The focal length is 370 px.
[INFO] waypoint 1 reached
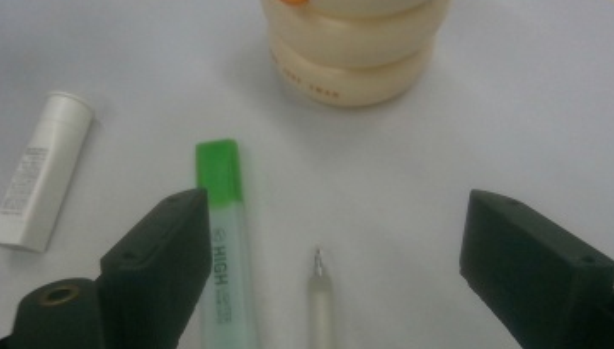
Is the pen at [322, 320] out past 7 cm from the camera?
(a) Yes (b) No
(a) Yes
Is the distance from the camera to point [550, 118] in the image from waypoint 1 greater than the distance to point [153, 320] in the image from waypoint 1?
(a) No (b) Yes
(b) Yes
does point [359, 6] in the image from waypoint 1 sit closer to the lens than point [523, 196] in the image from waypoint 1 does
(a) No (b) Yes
(b) Yes
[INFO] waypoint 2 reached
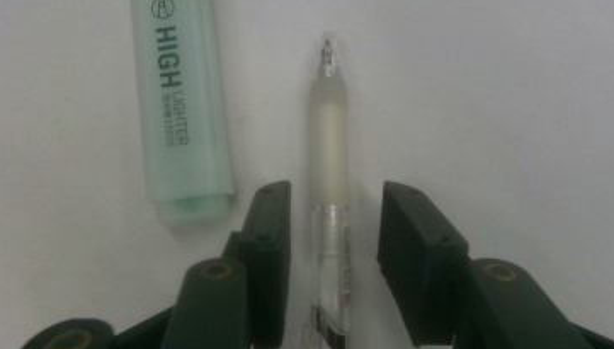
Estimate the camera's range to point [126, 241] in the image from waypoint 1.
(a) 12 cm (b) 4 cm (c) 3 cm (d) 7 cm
(d) 7 cm
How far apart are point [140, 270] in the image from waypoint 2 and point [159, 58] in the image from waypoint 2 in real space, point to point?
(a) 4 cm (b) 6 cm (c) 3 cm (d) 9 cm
(b) 6 cm
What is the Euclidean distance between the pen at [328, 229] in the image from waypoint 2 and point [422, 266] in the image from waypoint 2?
4 cm
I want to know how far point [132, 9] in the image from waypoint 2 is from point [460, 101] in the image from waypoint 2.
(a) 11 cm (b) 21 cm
(a) 11 cm
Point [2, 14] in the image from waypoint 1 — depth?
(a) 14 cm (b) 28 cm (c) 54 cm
(b) 28 cm
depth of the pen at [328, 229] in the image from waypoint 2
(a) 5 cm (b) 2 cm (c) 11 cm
(c) 11 cm
